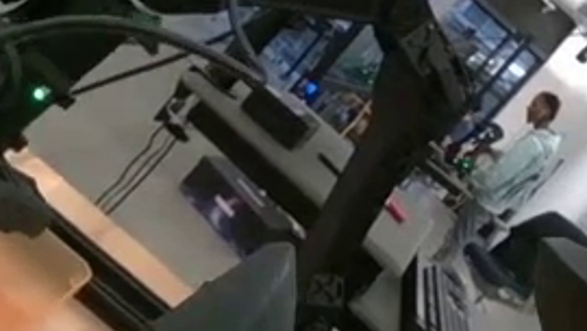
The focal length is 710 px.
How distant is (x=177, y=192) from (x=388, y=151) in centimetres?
296.5

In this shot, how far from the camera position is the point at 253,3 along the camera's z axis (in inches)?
19.01

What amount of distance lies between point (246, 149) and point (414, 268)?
1.287 feet

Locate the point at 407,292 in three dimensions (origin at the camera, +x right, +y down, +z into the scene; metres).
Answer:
(0.189, 0.208, 1.152)

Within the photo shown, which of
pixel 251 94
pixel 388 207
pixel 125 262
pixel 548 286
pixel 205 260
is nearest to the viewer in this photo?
pixel 548 286

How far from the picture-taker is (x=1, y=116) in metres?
0.45

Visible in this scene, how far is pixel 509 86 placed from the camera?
4.76 meters

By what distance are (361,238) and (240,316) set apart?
59.0cm

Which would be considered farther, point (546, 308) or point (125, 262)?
point (125, 262)

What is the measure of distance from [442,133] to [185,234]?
2.69m

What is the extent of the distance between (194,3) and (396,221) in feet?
2.87

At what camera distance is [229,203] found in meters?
3.48

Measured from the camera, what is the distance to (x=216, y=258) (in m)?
3.21

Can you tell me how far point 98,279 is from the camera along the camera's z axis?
72.0 centimetres

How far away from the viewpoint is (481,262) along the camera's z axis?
4.66 metres

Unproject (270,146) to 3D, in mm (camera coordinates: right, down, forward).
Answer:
(-33, -29, 1092)

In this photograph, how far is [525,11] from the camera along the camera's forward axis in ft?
15.52

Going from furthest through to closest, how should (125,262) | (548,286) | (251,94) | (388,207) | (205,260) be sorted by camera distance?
1. (205,260)
2. (388,207)
3. (251,94)
4. (125,262)
5. (548,286)

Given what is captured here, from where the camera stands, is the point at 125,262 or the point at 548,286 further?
the point at 125,262

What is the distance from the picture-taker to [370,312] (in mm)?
1041

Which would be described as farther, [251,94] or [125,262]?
[251,94]

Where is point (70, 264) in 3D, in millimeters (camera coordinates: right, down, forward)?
(-190, 84, 624)

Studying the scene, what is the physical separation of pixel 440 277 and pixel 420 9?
2.893ft
